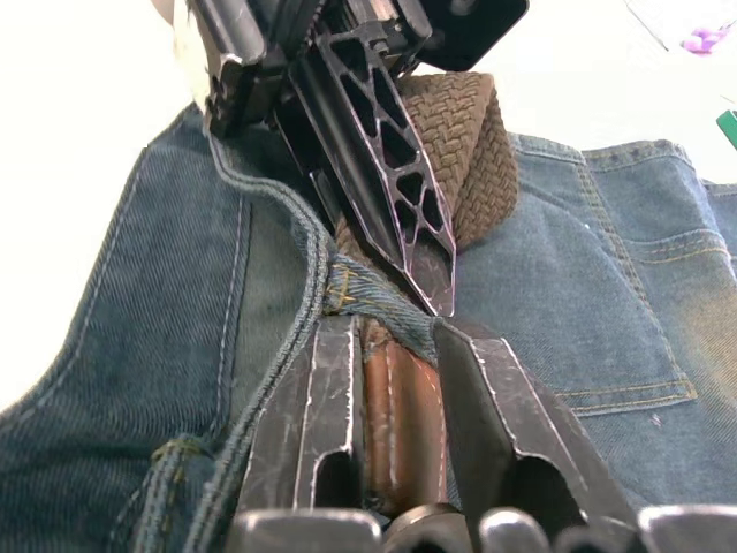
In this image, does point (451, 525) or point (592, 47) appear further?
point (592, 47)

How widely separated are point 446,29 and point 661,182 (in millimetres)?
194

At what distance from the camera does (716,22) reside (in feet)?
1.560

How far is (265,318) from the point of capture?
137 mm

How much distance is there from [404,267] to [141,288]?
0.076 m

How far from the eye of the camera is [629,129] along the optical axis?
1.142ft

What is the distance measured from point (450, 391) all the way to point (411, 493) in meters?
0.021

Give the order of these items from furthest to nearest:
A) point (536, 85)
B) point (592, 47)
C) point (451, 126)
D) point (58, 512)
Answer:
point (592, 47), point (536, 85), point (451, 126), point (58, 512)

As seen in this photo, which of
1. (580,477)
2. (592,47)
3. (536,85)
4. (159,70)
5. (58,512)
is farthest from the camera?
(592,47)

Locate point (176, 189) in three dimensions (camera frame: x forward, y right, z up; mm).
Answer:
(148, -63, 27)

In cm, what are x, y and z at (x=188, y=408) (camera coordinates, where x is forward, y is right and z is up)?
(11.8, -4.7, -3.6)

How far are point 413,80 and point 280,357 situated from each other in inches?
4.65

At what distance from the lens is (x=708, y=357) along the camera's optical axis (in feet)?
0.749

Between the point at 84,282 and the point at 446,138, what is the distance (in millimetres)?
119

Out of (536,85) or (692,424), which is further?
(536,85)

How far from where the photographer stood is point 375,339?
0.099m

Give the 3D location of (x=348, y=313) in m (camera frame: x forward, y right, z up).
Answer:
(0.104, -0.005, -0.010)

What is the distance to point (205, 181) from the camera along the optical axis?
0.153 metres

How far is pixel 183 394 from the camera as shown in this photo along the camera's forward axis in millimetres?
119

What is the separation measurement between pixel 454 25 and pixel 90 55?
13.9 centimetres

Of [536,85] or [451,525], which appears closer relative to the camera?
[451,525]

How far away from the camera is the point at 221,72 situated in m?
0.114

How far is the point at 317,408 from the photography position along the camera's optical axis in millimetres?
65
